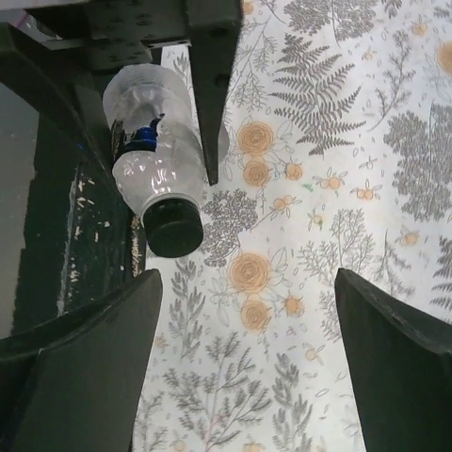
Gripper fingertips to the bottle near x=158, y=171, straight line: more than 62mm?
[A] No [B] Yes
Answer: [B] Yes
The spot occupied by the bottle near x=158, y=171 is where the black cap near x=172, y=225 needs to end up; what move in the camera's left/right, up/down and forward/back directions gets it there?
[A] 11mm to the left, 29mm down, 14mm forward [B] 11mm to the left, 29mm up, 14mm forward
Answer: [B] 11mm to the left, 29mm up, 14mm forward
